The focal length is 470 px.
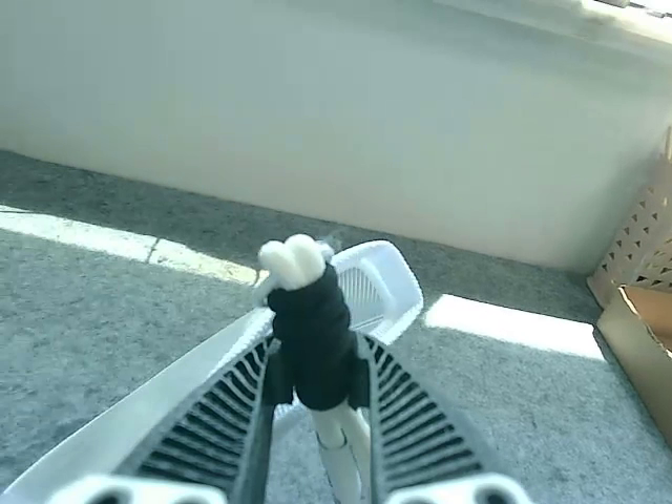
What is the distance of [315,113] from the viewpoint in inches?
18.38

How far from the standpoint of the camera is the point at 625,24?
40.2 centimetres

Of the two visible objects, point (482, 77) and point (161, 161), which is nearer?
point (482, 77)

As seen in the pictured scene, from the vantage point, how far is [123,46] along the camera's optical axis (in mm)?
440

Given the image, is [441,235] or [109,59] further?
[441,235]

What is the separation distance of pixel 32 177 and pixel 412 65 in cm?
39.1

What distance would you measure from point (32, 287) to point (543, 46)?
46.7 cm

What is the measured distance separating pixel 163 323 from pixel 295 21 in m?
0.281

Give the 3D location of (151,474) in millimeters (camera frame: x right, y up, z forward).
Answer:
(-32, -36, 77)

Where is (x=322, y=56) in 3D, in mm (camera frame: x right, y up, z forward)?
(-23, 180, 436)

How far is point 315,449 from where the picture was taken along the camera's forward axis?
0.297m

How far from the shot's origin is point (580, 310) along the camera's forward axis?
1.624 feet

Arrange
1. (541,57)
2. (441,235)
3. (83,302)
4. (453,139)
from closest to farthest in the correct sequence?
(83,302), (541,57), (453,139), (441,235)

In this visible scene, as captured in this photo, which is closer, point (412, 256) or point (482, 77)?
point (482, 77)

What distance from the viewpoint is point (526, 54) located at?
0.427m

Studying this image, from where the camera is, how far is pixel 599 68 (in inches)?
16.96

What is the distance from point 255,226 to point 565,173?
325 mm

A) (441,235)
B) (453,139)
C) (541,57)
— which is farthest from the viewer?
(441,235)

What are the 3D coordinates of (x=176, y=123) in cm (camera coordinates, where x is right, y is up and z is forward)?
(-17.3, 13.0, 47.9)

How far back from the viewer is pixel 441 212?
0.522 m

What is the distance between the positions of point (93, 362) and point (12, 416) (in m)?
0.054

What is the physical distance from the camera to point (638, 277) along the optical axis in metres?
0.481

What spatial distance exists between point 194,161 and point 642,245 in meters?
0.469
